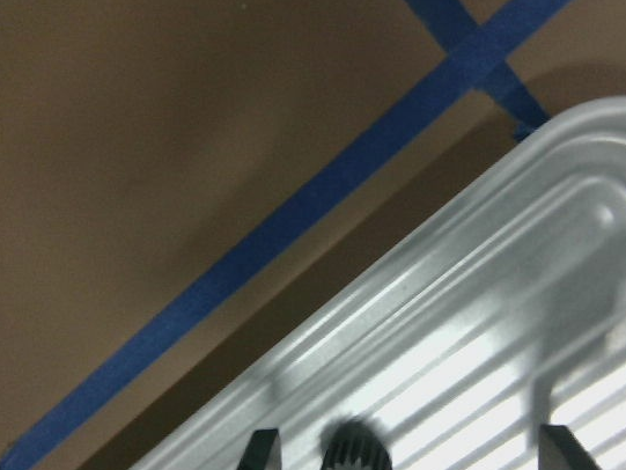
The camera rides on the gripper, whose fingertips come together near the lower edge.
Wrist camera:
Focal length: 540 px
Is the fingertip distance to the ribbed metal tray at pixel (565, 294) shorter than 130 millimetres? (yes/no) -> yes
